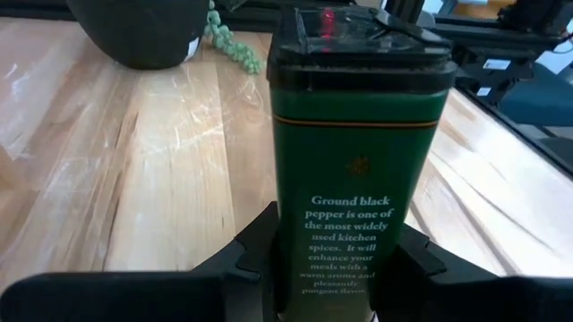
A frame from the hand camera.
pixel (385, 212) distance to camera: 61mm
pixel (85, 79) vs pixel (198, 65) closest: pixel (85, 79)
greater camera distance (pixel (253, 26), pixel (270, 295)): pixel (253, 26)
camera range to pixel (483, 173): 187mm
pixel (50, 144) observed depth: 154mm
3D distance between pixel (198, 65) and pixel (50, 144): 131mm
